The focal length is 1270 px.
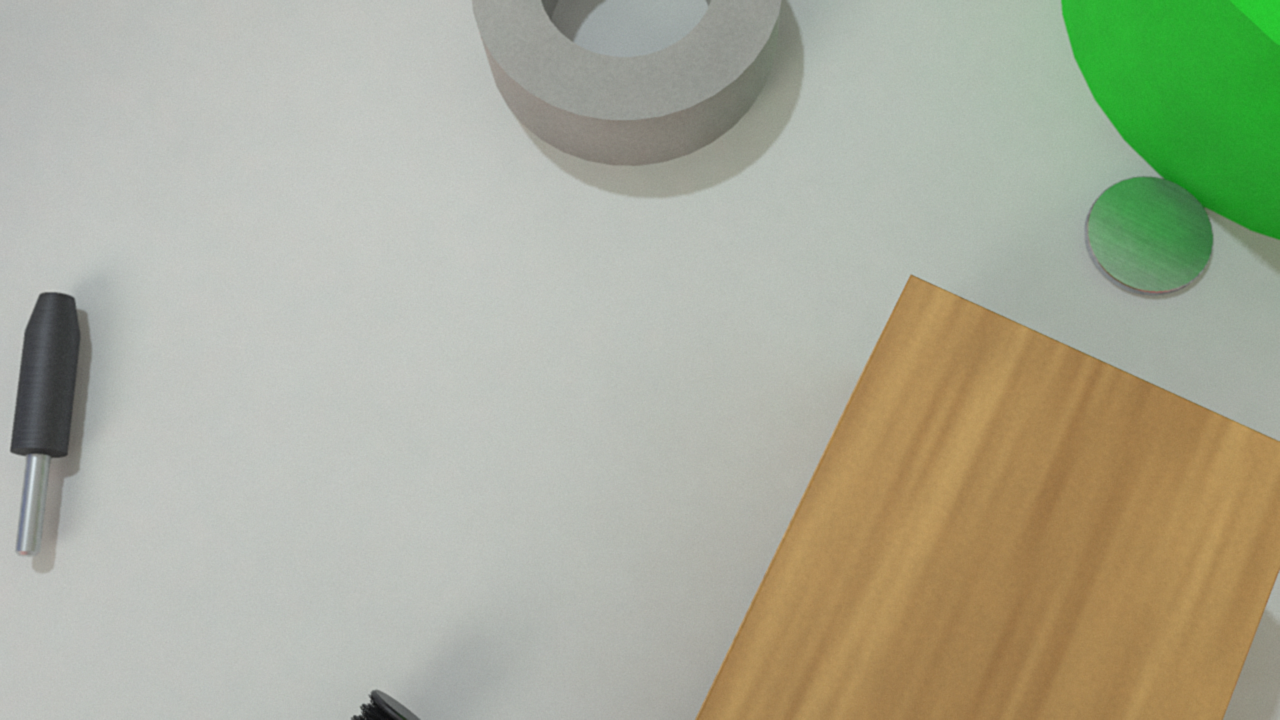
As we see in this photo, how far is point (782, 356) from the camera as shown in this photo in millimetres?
228

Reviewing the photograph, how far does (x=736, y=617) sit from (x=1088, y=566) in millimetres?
67

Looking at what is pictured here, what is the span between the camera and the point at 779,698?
0.534 feet

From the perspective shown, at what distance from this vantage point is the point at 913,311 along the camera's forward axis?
17.6 cm

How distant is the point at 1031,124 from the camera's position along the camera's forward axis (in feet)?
0.782

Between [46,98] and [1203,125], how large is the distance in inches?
8.42

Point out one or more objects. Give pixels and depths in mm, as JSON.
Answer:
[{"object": "coin", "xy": [1148, 235], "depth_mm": 229}]

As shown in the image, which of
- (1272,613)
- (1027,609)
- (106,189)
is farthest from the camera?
(106,189)

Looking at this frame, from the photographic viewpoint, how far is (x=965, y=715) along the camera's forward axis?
0.161 m

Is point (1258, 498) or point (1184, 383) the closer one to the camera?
point (1258, 498)

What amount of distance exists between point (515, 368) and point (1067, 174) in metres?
0.108

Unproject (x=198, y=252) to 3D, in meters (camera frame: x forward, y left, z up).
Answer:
(0.238, 0.083, 0.020)

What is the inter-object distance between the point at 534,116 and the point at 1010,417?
0.106 metres

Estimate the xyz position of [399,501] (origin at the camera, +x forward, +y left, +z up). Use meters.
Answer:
(0.223, 0.042, -0.025)

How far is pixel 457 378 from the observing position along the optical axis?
0.229 meters

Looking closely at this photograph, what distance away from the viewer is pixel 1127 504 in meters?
0.168

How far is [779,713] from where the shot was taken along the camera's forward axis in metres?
0.162

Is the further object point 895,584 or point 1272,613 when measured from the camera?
point 1272,613
